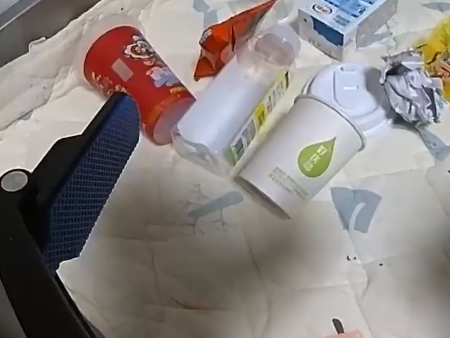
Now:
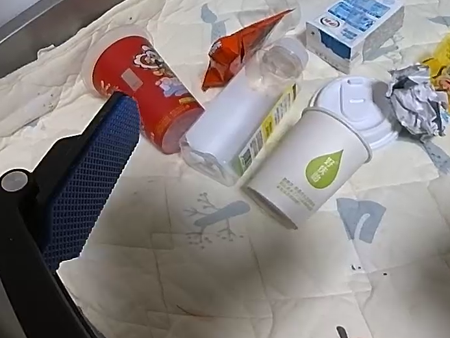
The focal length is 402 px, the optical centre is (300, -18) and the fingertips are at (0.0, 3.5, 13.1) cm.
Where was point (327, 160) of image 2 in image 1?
[320, 149]
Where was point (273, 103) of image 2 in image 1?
[265, 91]
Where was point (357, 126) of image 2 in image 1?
[350, 114]
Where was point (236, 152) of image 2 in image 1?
[228, 142]
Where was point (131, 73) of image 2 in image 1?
[121, 64]
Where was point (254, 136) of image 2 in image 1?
[247, 125]
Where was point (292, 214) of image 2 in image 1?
[285, 204]
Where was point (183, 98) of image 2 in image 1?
[174, 88]
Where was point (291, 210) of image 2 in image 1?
[284, 200]
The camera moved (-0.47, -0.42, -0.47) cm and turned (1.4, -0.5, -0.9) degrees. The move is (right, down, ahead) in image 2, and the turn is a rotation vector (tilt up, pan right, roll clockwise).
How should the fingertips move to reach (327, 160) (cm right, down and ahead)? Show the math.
Same point in image 1: (320, 149)
Lens distortion: too large to triangulate
Depth by eye ≈ 27.5 cm
Right of the camera ≈ 2.0 cm
Down from the camera ≈ 13.1 cm
Offset = (right, down, depth) − fingertips = (2.0, 13.1, 27.5) − (0.0, 3.5, 13.1) = (2.0, 9.6, 14.4) cm
Would the fingertips close on that exact spot? no
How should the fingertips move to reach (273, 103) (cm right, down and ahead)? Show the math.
Same point in image 1: (265, 91)
Lens distortion: small
Corrected for the turn = (265, 91) rotated by (-1.4, 0.5, 0.9) degrees = (267, 101)
Disparity in x = 267 − 273 = -6 px, too small to triangulate
Depth by eye ≈ 36.3 cm
Right of the camera ≈ -2.6 cm
Down from the camera ≈ 11.2 cm
Offset = (right, down, depth) − fingertips = (-2.6, 11.2, 36.3) − (0.0, 3.5, 13.1) = (-2.6, 7.7, 23.2) cm
Would the fingertips close on that exact spot? no
